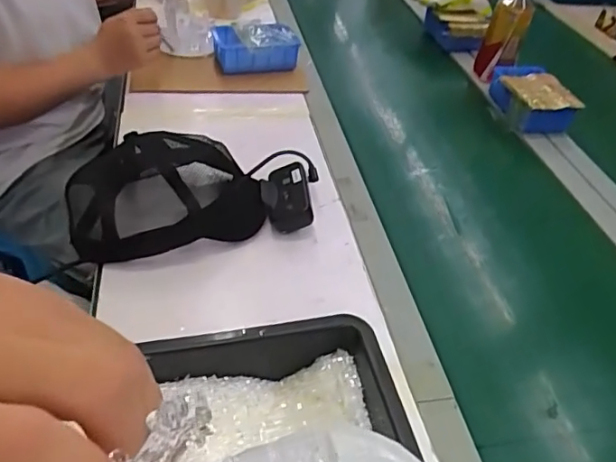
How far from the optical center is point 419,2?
1.137 meters

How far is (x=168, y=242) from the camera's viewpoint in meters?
0.586

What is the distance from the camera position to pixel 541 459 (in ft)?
1.646

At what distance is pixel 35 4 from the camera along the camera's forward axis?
822 millimetres

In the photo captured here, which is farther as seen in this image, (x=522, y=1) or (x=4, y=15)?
(x=522, y=1)

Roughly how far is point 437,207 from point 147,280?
1.303ft

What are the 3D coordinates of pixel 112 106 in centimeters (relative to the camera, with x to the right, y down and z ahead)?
(-40.6, -25.8, 111.4)

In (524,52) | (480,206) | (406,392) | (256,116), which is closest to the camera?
(406,392)

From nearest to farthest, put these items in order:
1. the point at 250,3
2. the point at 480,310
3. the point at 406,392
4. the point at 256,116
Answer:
the point at 406,392, the point at 480,310, the point at 256,116, the point at 250,3

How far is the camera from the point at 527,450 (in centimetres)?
49.7

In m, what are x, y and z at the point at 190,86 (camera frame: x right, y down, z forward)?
(-0.202, -0.248, 0.919)

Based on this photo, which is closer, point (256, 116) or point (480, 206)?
point (480, 206)

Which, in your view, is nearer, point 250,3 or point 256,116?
point 256,116

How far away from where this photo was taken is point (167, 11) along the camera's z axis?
99.4 cm

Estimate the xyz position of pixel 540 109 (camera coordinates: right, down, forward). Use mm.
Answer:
(371, -194, 855)

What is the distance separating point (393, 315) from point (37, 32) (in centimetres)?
69.9

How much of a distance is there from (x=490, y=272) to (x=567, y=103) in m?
0.402

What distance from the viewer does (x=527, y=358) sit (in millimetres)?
561

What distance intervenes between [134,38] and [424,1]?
2.079 feet

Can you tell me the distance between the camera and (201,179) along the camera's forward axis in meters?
0.727

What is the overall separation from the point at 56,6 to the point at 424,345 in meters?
0.758

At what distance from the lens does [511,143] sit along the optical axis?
0.916 meters

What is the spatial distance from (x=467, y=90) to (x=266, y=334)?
2.601 feet
